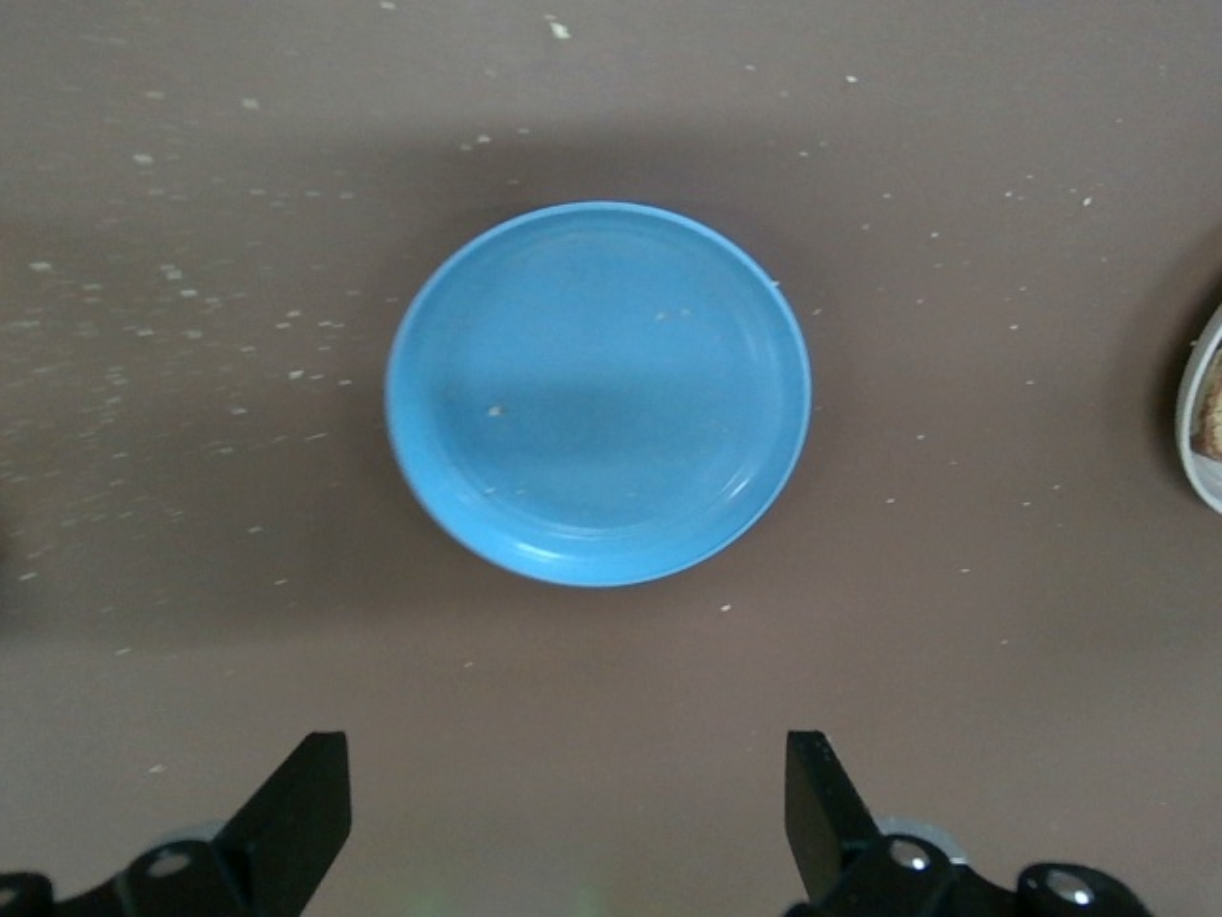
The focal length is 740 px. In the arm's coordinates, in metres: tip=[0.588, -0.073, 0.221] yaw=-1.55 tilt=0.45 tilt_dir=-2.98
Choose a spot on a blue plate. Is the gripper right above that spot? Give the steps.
Blue plate: pixel (596, 392)
Where the gripper would land: (562, 360)
Gap right in the image: about 0.016 m
Gap up in the image: about -0.017 m
Image right, in the arm's axes = (cos(yaw), sin(yaw)) = (cos(-1.55), sin(-1.55)) = (0.021, -1.000)
Image up, in the arm's axes = (-sin(yaw), cos(yaw)) = (1.000, 0.021)
Move = gap right * image right + gap up * image up = 0.016 * (0.021, -1.000) + (-0.017) * (1.000, 0.021) = (-0.017, -0.016) m
New position = tip + move = (0.588, -0.073) + (-0.017, -0.016) = (0.571, -0.089) m
Distance to move = sqrt((-0.017)^2 + (-0.016)^2) = 0.023 m
Lined up (within 0.02 m)? 0.023 >= 0.02, so no
